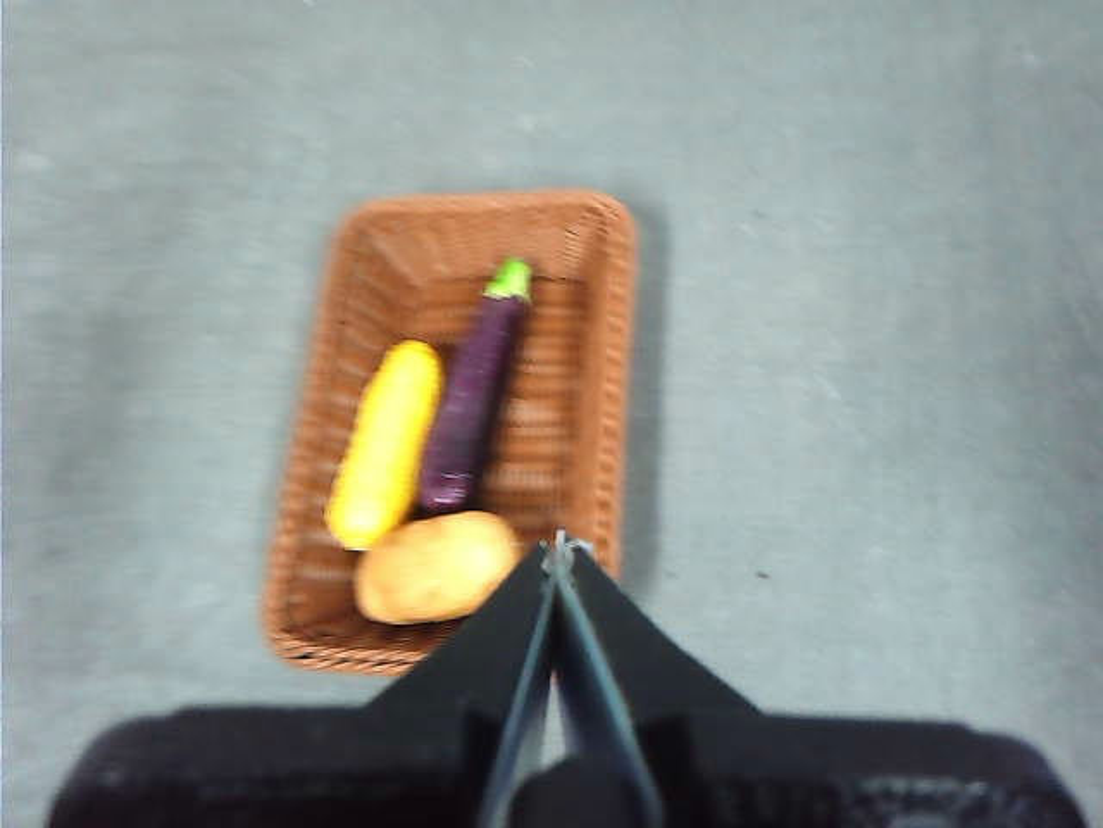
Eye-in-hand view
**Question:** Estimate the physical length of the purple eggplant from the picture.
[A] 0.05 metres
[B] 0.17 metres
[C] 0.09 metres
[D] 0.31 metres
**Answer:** B

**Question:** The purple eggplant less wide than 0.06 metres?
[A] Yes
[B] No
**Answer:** A

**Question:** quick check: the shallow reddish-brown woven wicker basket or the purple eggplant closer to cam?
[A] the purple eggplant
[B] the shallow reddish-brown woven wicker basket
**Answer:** A

